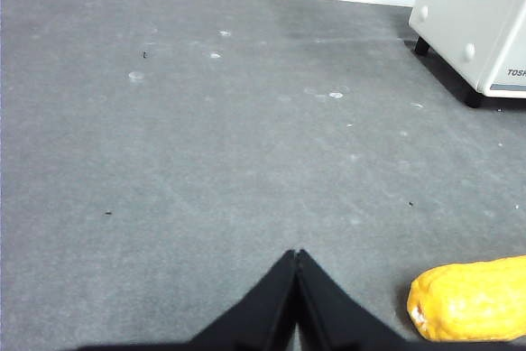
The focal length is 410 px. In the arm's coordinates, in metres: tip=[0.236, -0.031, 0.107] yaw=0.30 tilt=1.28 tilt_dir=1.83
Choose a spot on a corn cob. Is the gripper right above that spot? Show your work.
Corn cob: at (501, 298)
Spot straight below the gripper: below the picture
Offset right in the picture ≈ 0.113 m
Offset up in the picture ≈ 0.050 m
Picture right, in the arm's axes = (cos(yaw), sin(yaw)) = (cos(0.30), sin(0.30)) = (0.955, 0.296)
Picture up, in the arm's axes = (-sin(yaw), cos(yaw)) = (-0.296, 0.955)
Move = offset right × picture right + offset up × picture up = 0.113 × (0.955, 0.296) + 0.050 × (-0.296, 0.955) = (0.093, 0.081) m
Target = tip + move = (0.236, -0.031) + (0.093, 0.081) = (0.329, 0.050) m
Distance to move = √(0.093² + 0.081²) = 0.123 m
Lined up (within 0.02 m)? 0.123 ≥ 0.02, so no
